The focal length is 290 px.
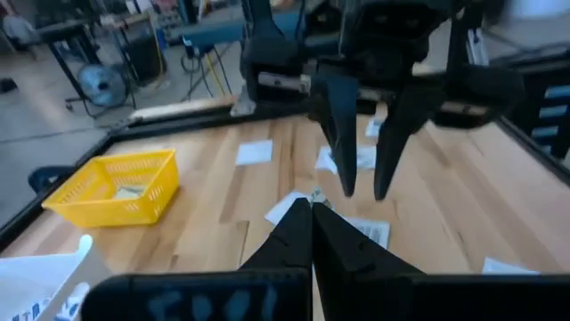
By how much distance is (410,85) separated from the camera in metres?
0.194

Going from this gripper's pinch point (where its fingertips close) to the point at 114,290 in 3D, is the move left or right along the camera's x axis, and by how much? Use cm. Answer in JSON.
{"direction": "left", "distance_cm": 3.2}

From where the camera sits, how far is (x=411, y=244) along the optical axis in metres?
0.291

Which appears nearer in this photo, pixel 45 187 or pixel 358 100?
pixel 358 100

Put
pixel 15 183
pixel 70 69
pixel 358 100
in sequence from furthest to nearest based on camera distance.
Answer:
pixel 70 69 > pixel 15 183 > pixel 358 100

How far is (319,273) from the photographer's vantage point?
8.8 centimetres

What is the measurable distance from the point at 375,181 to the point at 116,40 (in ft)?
14.306

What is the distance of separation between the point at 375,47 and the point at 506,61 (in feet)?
1.746

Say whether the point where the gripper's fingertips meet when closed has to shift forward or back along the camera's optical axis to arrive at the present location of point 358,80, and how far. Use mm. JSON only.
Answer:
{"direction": "forward", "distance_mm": 76}

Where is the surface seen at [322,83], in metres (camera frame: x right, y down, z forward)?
(0.023, -0.052, 0.189)

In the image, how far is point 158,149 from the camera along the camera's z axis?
0.576m

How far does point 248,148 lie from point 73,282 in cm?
32.0

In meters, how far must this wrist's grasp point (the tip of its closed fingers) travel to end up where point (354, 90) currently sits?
0.107

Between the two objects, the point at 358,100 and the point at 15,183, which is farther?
the point at 15,183

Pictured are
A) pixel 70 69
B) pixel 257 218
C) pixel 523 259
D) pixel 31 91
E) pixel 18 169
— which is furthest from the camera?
pixel 31 91

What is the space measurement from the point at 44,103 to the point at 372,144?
5.090m

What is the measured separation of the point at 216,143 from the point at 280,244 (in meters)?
0.503

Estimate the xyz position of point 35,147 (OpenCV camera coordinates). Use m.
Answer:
(-2.615, -0.160, 2.957)

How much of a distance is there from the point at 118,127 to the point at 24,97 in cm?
524.4

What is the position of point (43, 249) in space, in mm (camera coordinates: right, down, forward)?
(-333, 117, 389)

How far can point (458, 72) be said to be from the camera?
19.2 cm

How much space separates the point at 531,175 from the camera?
33.7 centimetres

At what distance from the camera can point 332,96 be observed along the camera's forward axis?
0.614ft

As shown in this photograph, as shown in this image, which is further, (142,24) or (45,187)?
(142,24)

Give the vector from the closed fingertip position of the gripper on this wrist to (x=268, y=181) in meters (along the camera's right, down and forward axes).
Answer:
(-0.038, 0.008, 0.313)

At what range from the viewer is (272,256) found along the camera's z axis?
65 mm

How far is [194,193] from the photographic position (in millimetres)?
431
